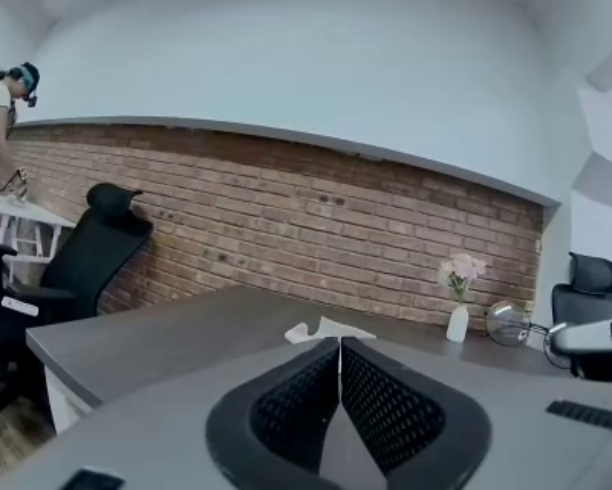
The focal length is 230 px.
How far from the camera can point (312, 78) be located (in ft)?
2.98

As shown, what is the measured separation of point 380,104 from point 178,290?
4.156ft

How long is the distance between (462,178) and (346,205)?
0.56 meters

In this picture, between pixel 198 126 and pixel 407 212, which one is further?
pixel 198 126

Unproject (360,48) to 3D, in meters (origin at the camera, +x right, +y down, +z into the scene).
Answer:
(0.246, -0.978, 0.888)

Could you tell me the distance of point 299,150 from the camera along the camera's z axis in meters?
1.04

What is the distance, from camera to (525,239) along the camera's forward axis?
2.821ft

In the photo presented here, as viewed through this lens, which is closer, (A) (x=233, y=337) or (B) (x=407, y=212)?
(A) (x=233, y=337)

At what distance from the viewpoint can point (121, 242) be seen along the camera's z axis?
94.8 cm

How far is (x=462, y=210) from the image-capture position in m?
0.92

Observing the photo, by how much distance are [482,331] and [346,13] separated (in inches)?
71.22

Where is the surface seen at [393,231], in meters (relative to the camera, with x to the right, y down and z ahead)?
(0.383, -0.053, 0.956)

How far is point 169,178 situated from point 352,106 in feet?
3.26

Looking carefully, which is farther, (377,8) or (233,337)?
(377,8)

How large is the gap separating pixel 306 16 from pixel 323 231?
1233 mm

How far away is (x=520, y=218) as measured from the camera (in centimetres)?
86.8

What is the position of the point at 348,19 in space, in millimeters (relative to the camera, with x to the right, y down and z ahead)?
(195, -1238, 911)

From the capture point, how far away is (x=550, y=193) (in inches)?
28.73

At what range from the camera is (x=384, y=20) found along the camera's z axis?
881 millimetres

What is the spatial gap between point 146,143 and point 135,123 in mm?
149

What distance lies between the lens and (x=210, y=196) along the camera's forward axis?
108.0cm
